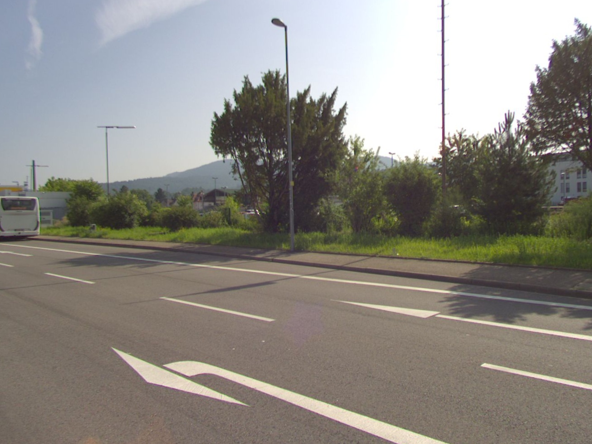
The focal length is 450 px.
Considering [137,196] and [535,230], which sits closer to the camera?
[535,230]

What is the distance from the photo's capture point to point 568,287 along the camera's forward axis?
8.05 metres

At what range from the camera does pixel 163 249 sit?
2100 centimetres

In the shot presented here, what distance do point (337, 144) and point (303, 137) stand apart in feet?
11.3

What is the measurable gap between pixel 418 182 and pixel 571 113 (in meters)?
5.62

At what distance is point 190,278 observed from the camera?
11.4 meters

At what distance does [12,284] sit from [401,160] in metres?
13.4

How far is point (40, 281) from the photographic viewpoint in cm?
1144

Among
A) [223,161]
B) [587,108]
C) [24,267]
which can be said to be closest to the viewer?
[587,108]

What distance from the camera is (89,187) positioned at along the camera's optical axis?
181 ft

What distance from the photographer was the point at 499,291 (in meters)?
8.40

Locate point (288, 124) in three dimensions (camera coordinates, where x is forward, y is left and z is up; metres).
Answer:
(18.89, 0.30, 3.95)

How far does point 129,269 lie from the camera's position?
1373 cm

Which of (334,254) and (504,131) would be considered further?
(504,131)

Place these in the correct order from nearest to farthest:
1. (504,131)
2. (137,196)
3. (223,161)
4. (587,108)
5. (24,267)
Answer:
(587,108)
(24,267)
(504,131)
(223,161)
(137,196)

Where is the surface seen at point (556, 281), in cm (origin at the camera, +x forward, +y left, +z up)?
(850, -503, -112)

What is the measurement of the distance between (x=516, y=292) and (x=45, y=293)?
9.19 meters

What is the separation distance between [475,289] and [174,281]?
22.0 ft

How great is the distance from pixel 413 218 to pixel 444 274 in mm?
6947

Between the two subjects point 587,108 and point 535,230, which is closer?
point 587,108

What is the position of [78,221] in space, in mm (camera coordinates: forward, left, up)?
(43777, 20433, 69)

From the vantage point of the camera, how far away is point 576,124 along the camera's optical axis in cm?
1222

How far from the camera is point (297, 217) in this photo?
68.7 ft
